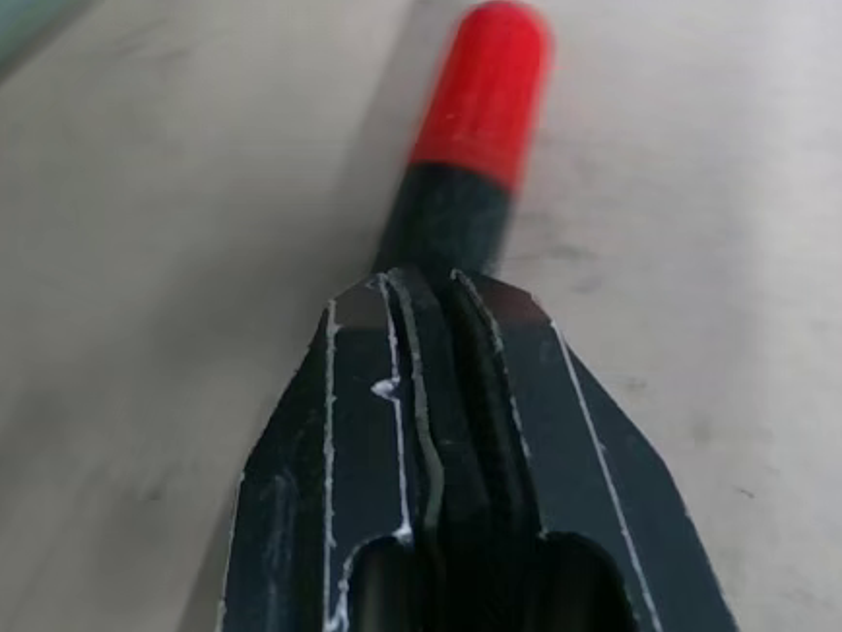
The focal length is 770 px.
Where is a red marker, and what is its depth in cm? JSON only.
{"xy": [480, 113], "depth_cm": 10.5}
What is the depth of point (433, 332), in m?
0.081
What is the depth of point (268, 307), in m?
0.104
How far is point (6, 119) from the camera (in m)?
0.106
